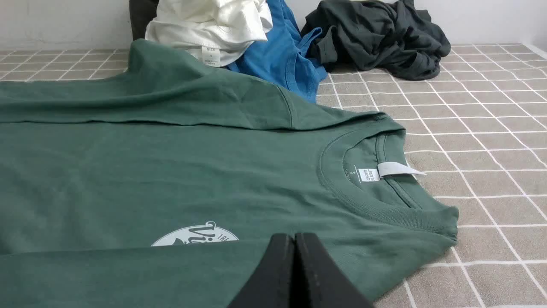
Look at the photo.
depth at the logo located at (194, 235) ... 32 cm
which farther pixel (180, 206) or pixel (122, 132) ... Pixel (122, 132)
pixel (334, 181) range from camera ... 38 cm
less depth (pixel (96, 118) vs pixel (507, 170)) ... Pixel (507, 170)
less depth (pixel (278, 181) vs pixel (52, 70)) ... Pixel (278, 181)
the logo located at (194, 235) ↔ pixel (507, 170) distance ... 32 cm
